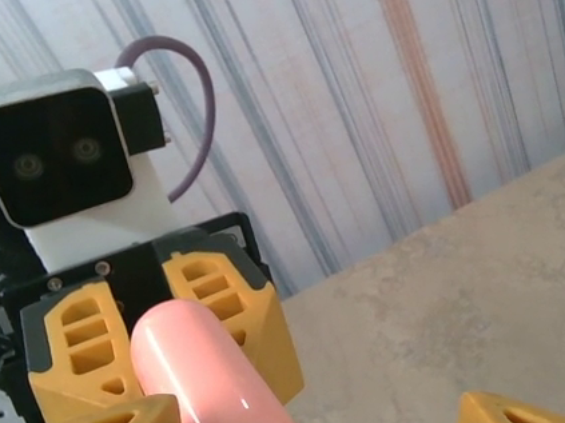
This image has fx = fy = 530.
1. Estimate how far from the lens point column 553, row 352 is. [centimetres]
45.4
2. What's the camera's distance to point column 154, row 184 in centimetres?
20.1
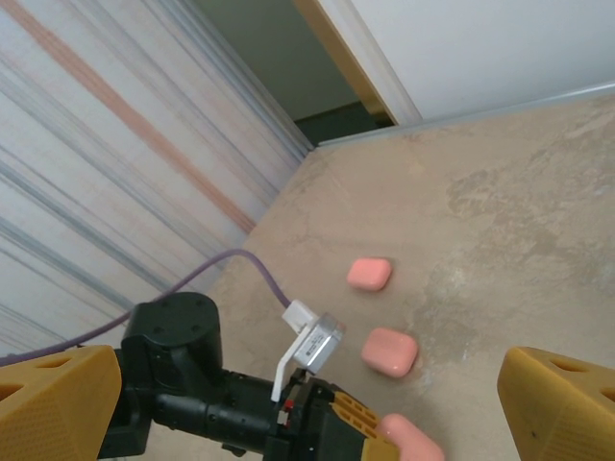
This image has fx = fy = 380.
3. Estimate how far from the lens point column 454, row 159 is. [centimetres]
55.9
4. What's the camera's distance to point column 307, row 103 in centimetres?
341.8
